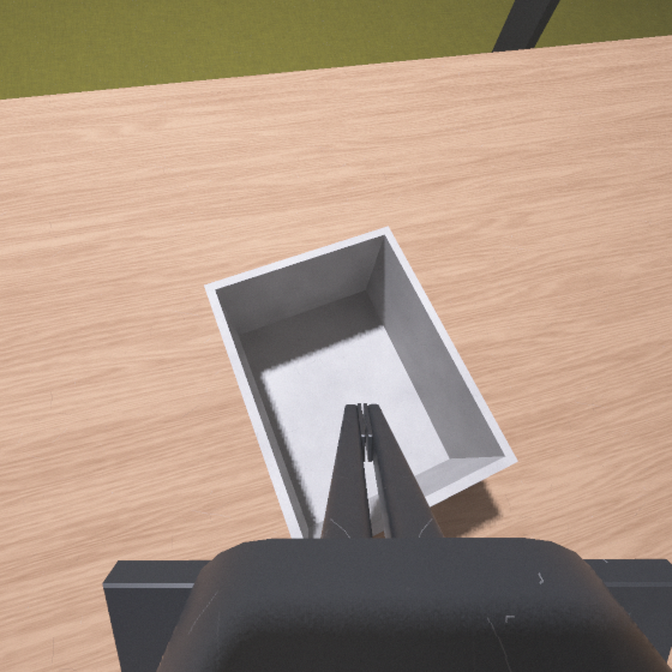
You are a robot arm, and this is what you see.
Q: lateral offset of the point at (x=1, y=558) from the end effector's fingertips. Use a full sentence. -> The lateral shift required before the jaws line up with the point at (x=1, y=558) is 0.224 metres to the left.
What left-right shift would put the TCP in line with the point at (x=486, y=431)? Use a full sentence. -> Compared with the fingertips, the point at (x=486, y=431) sits off to the side by 0.073 metres to the right.
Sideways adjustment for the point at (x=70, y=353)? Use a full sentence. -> Measured sideways from the fingers, the position of the point at (x=70, y=353) is 0.215 metres to the left.
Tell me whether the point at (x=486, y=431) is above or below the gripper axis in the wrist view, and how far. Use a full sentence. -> According to the wrist camera, the point at (x=486, y=431) sits relative to the claw's center line at 0.030 metres down.
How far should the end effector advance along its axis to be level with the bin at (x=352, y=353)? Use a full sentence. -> The gripper's remaining advance to be level with the bin at (x=352, y=353) is 0.132 metres.
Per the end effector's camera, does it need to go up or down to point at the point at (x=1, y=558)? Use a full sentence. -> To point straight at the point at (x=1, y=558), the robot's hand shifts in its camera picture down.
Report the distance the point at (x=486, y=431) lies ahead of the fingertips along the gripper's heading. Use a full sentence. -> The remaining forward travel before the fingers are even with the point at (x=486, y=431) is 0.038 metres.
